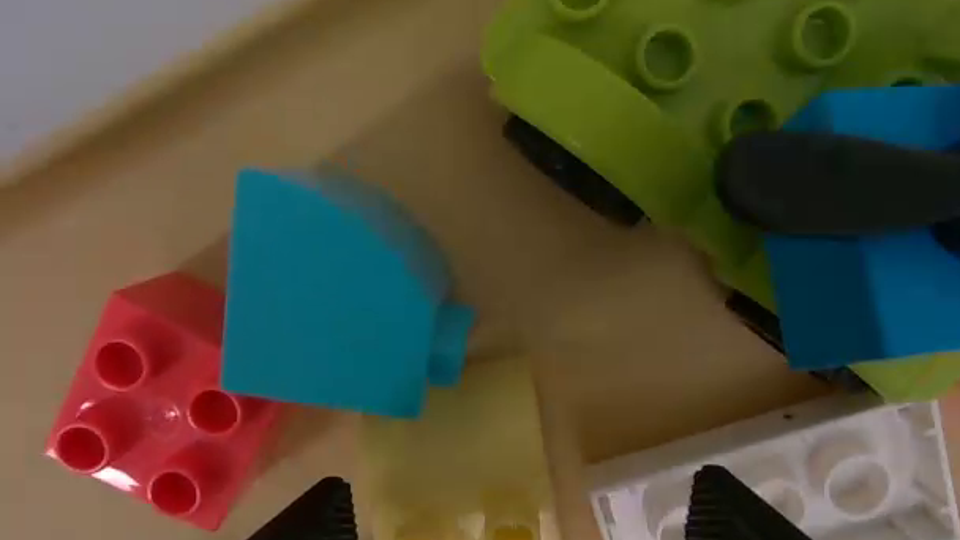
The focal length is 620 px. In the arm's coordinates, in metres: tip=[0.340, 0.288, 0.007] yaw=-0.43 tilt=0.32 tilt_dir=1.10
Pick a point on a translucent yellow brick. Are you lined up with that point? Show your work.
Translucent yellow brick: pixel (465, 513)
Where the gripper would land: (520, 469)
Gap right in the picture ≈ -0.010 m
Gap up in the picture ≈ -0.008 m
Picture right, in the arm's axes = (cos(yaw), sin(yaw)) = (cos(-0.43), sin(-0.43)) = (0.909, -0.417)
Picture up, in the arm's axes = (-sin(yaw), cos(yaw)) = (0.417, 0.909)
Move = gap right × picture right + gap up × picture up = -0.010 × (0.909, -0.417) + (-0.008) × (0.417, 0.909) = (-0.012, -0.003) m
Goal = tip + move = (0.340, 0.288) + (-0.012, -0.003) = (0.328, 0.285) m
Length of the move = √((-0.012)² + (-0.003)²) = 0.012 m
Lined up (within 0.02 m)? 0.012 < 0.02, so yes
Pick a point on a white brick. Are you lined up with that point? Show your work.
White brick: pixel (790, 490)
Where the gripper would land: (520, 469)
Gap right in the picture ≈ 0.051 m
Gap up in the picture ≈ -0.008 m
Picture right, in the arm's axes = (cos(yaw), sin(yaw)) = (cos(-0.43), sin(-0.43)) = (0.909, -0.417)
Picture up, in the arm's axes = (-sin(yaw), cos(yaw)) = (0.417, 0.909)
Move = gap right × picture right + gap up × picture up = 0.051 × (0.909, -0.417) + (-0.008) × (0.417, 0.909) = (0.043, -0.029) m
Goal = tip + move = (0.340, 0.288) + (0.043, -0.029) = (0.383, 0.259) m
Length of the move = √(0.043² + (-0.029)²) = 0.052 m
Lined up (within 0.02 m)? 0.052 ≥ 0.02, so no
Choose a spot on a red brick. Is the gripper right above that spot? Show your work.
Red brick: pixel (158, 403)
Where the gripper would land: (520, 469)
Gap right in the picture ≈ -0.061 m
Gap up in the picture ≈ 0.013 m
Picture right, in the arm's axes = (cos(yaw), sin(yaw)) = (cos(-0.43), sin(-0.43)) = (0.909, -0.417)
Picture up, in the arm's axes = (-sin(yaw), cos(yaw)) = (0.417, 0.909)
Move = gap right × picture right + gap up × picture up = -0.061 × (0.909, -0.417) + 0.013 × (0.417, 0.909) = (-0.050, 0.037) m
Goal = tip + move = (0.340, 0.288) + (-0.050, 0.037) = (0.290, 0.325) m
Length of the move = √((-0.050)² + 0.037²) = 0.062 m
Lined up (within 0.02 m)? 0.062 ≥ 0.02, so no
